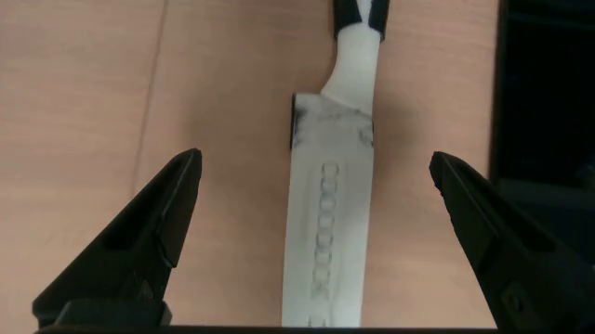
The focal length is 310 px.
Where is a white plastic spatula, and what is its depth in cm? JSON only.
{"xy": [331, 120], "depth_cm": 17.7}
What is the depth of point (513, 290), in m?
0.081
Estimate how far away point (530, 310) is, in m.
0.074
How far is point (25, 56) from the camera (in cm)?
18.6
